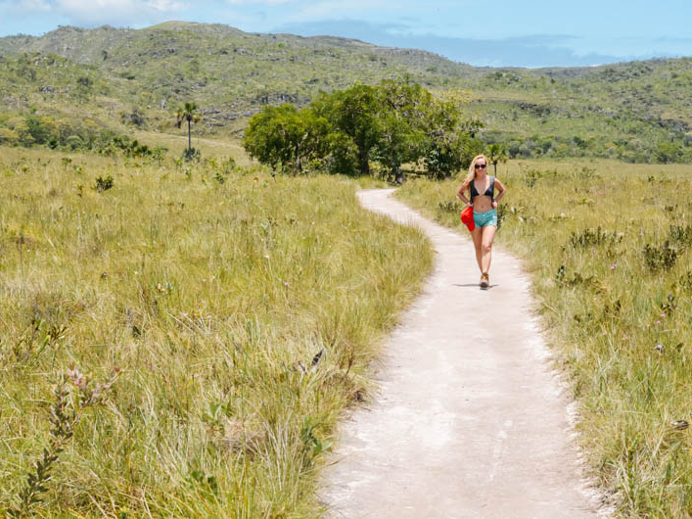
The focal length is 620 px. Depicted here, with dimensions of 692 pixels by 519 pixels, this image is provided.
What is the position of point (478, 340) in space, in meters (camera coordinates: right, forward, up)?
(1.29, 6.01, -0.79)

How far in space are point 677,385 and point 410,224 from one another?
8.70 meters

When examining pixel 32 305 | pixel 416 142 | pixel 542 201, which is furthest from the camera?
pixel 416 142

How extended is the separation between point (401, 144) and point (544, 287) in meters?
32.0

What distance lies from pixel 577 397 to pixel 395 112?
134ft

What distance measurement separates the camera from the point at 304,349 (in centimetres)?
463

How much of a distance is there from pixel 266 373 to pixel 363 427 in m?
0.73

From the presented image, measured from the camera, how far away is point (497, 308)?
7.27m

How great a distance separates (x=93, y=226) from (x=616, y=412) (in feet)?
26.3

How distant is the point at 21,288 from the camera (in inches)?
230

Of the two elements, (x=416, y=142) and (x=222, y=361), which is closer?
(x=222, y=361)

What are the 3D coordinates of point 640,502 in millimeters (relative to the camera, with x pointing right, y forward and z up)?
(1405, 2913, -1160)

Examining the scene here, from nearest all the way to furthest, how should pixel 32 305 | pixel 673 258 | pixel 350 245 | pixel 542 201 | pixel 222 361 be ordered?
pixel 222 361
pixel 32 305
pixel 673 258
pixel 350 245
pixel 542 201

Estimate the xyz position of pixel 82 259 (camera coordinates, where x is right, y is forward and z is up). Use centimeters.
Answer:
(-321, 764, -1)

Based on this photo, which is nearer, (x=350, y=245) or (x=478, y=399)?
(x=478, y=399)

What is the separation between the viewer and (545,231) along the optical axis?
12383mm

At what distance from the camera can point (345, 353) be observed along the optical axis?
16.6 feet

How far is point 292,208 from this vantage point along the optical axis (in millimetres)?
13253

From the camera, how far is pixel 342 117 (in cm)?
4246

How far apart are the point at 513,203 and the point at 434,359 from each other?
1291 centimetres

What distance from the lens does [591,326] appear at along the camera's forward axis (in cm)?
561

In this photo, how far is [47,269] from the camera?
6.92 metres

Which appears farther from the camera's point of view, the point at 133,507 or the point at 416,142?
the point at 416,142
